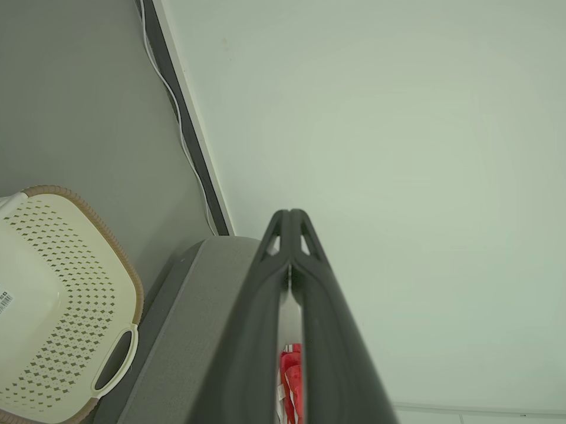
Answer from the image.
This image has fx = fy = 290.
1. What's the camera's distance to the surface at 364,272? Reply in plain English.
I'd say 107.1 cm.
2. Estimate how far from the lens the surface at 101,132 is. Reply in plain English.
58.5 cm.
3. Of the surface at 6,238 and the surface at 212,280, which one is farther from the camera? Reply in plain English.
The surface at 212,280, I'd say.
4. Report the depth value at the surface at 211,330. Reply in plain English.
Estimated at 58.9 cm.
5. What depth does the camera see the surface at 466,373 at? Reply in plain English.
132.2 cm.
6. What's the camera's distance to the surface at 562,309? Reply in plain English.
Maybe 97.2 cm.
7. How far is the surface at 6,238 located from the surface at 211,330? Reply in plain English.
About 37.8 cm apart.
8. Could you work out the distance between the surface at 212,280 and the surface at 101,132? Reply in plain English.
My estimate is 40.6 cm.
